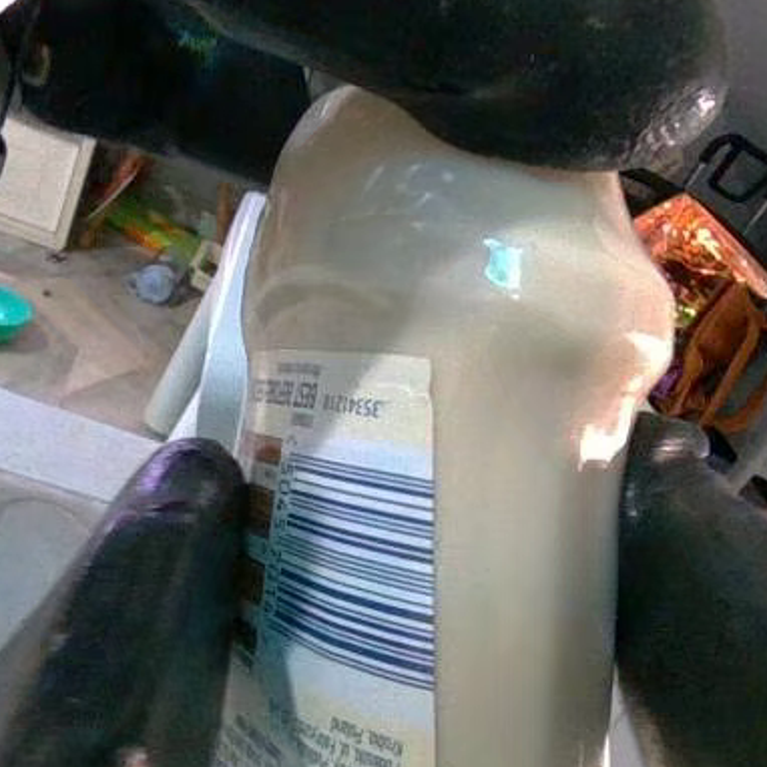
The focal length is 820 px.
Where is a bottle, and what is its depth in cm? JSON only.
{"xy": [462, 314], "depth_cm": 6.7}
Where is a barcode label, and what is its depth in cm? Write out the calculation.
Position in the image: (350, 585)
Edges: (347, 662), (365, 468)
Size in pixels = √((365 - 347)² + (662 - 468)²) = 195 px
Physical size ≈ 1.8 cm
Distance from the camera = focal length · physical size / size in pixels = 820 · 1.8 / 195 = 7.6 cm
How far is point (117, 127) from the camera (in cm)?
11.6
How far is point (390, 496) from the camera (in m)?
0.07
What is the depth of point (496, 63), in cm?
6.3
